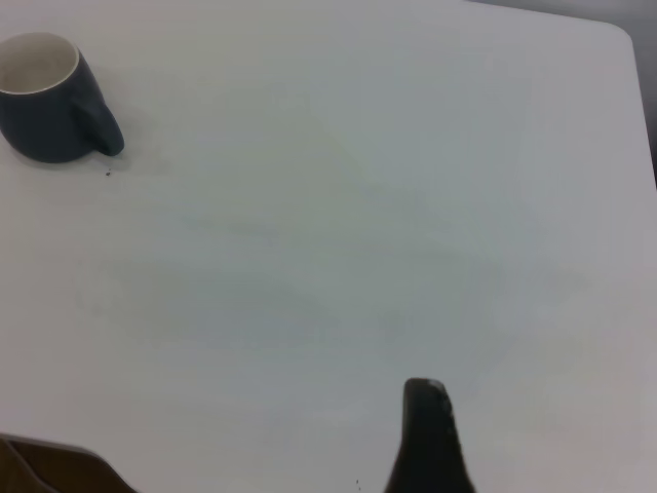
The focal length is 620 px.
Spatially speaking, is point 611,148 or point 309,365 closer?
point 309,365

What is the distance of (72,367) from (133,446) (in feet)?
0.27

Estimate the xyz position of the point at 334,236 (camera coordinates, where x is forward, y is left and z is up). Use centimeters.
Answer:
(55.7, -1.0, 1.4)

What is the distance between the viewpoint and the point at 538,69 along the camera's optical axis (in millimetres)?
683

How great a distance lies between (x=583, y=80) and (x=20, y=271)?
23.15 inches

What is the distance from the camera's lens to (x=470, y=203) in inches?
22.99

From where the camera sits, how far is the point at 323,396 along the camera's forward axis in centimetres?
48.0

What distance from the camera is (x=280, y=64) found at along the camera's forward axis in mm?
667

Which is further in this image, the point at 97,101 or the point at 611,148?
the point at 611,148

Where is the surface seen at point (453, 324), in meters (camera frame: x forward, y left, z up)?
(0.518, -0.108, -0.060)

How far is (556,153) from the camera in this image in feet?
2.04

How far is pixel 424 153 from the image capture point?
613mm

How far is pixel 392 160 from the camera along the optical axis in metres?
0.61

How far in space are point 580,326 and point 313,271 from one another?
0.745 feet

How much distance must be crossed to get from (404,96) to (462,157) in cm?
9.5

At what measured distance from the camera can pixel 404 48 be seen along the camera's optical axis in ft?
2.26

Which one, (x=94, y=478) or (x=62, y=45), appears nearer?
(x=94, y=478)

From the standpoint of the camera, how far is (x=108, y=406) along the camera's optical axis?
46.8 cm

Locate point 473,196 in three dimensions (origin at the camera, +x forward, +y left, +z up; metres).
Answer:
(0.588, -0.142, 0.052)

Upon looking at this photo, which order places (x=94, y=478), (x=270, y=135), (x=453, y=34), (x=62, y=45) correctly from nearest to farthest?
(x=94, y=478)
(x=62, y=45)
(x=270, y=135)
(x=453, y=34)

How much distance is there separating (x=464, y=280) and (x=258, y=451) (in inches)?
8.82

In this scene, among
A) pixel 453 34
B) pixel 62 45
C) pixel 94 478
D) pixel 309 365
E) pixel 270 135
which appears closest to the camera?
pixel 94 478

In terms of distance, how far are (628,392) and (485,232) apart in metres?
0.17
